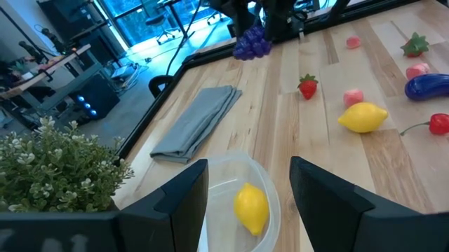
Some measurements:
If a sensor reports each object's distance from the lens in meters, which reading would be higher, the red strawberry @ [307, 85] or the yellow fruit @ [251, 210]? The red strawberry
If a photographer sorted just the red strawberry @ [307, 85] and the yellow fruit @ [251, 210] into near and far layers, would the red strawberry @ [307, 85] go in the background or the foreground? The background
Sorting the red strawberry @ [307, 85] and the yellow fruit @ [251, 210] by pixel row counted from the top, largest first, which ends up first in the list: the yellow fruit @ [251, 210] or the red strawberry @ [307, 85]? The yellow fruit
